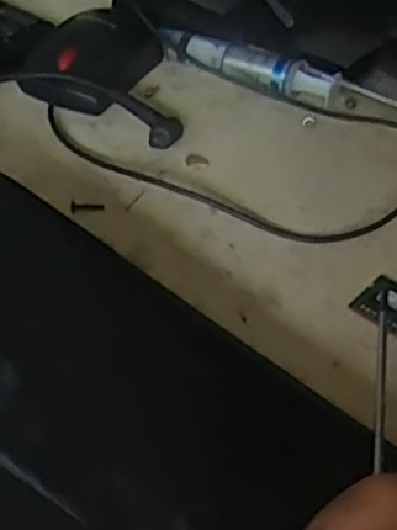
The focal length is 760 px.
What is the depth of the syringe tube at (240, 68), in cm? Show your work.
Edges: (163, 34), (337, 92)
Physical size ≈ 11.7 cm
Size in pixels = √((337 − 163)² + (92 − 34)²) = 183 px
Distance from the camera = focal length × physical size ÷ size in pixels = 760 × 11.7 ÷ 183 = 48.6 cm
